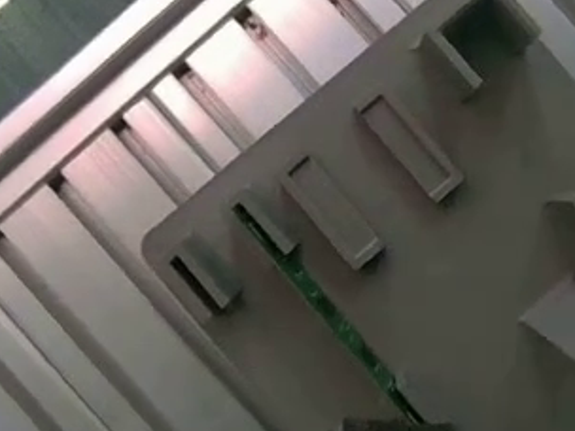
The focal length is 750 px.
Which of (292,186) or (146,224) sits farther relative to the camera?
(146,224)

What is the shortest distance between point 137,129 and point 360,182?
0.359 feet

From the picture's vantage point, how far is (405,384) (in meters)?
0.330

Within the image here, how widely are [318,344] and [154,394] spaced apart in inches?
3.26

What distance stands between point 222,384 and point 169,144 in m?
0.117

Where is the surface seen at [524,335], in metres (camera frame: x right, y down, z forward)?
(0.110, 0.056, 0.343)

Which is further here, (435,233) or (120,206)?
(120,206)

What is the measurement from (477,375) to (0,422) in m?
0.227

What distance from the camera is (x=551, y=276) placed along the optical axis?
34.0cm

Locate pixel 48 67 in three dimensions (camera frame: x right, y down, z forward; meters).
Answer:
(-0.380, -0.239, 1.225)

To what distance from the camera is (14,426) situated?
1.233 feet

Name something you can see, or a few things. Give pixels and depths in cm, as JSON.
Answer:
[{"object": "grey plastic holder tray", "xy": [519, 250], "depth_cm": 34.1}]

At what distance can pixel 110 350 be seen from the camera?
37.0 centimetres

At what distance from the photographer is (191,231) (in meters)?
0.354

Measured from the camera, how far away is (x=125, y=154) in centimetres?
36.5

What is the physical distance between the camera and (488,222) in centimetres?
34.1

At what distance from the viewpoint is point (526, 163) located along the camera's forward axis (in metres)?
0.339
